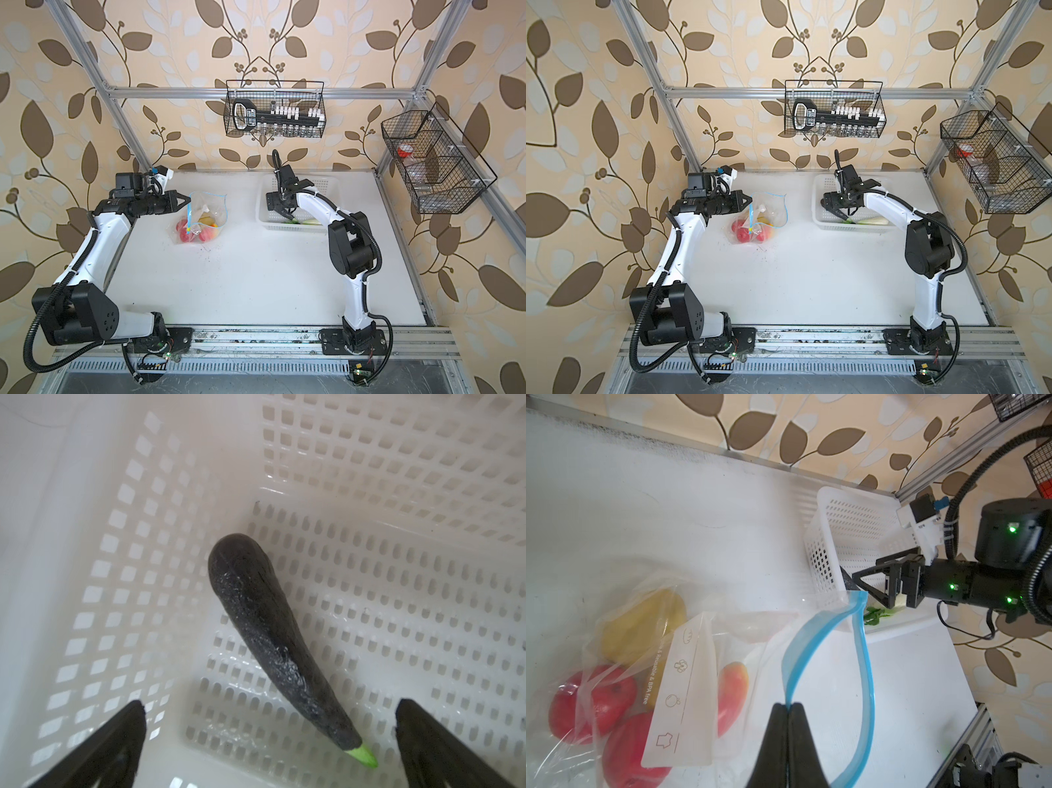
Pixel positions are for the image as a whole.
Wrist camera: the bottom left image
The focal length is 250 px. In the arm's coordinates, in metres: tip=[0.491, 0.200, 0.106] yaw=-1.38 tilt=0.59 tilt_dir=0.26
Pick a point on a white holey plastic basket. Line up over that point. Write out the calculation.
White holey plastic basket: at (448, 429)
Where the gripper would land: (272, 674)
Offset right in the picture: about 0.080 m
Offset up in the picture: about 0.111 m
Picture right, in the arm's axes = (cos(yaw), sin(yaw)) = (cos(-1.38), sin(-1.38)) = (0.190, -0.982)
Picture up, in the arm's axes = (-sin(yaw), cos(yaw)) = (0.982, 0.190)
Move = offset right * picture right + offset up * picture up = 0.080 * (0.190, -0.982) + 0.111 * (0.982, 0.190) = (0.124, -0.057) m
Target = tip + move = (0.491, 0.200) + (0.124, -0.057) = (0.615, 0.143) m
Length of the move = sqrt(0.124^2 + (-0.057)^2) = 0.136 m
Lined up already (within 0.02 m)? 0.136 >= 0.02, so no
